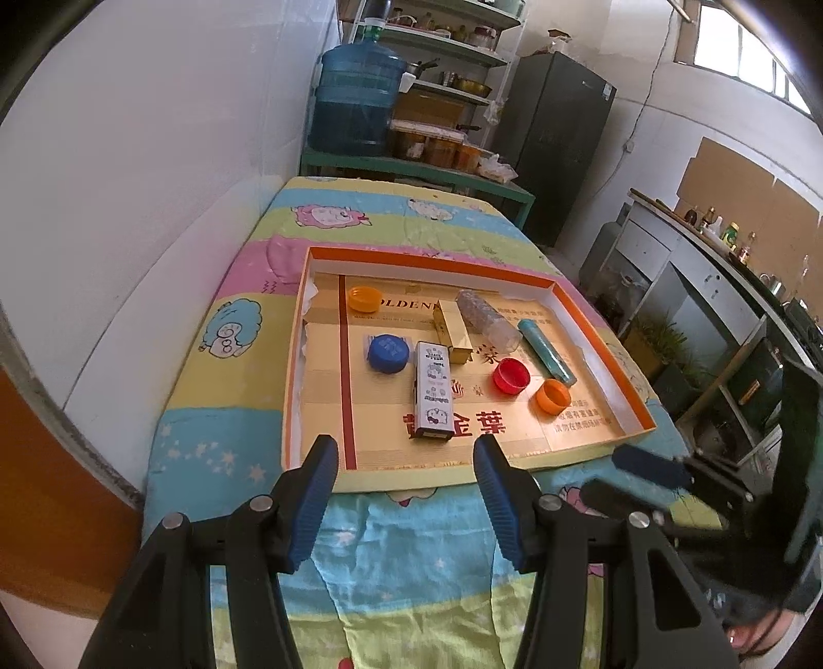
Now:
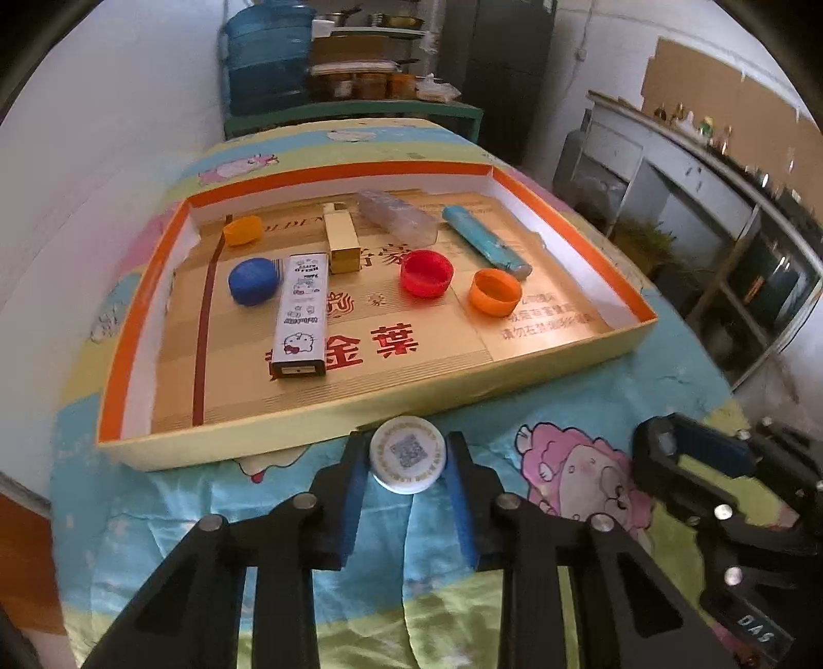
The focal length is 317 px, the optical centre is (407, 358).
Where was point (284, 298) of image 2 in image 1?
[421, 377]
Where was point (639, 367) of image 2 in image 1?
hidden
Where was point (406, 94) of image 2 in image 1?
[470, 168]
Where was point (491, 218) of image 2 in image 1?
[550, 330]
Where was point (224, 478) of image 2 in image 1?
[378, 502]
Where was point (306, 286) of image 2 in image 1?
[437, 372]
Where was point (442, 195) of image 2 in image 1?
[513, 300]
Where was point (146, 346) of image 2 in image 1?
[296, 385]
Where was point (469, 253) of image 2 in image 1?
[536, 361]
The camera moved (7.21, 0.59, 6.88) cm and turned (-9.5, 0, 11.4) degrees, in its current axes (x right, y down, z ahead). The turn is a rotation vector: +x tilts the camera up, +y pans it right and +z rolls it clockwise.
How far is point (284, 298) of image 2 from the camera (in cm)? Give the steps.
Same point in image 1: (421, 377)
Lens distortion: too large to triangulate
Depth by eye: about 15.2 cm
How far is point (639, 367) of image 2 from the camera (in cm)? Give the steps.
Same point in image 1: hidden, so can't triangulate
Depth by eye: about 16.9 cm
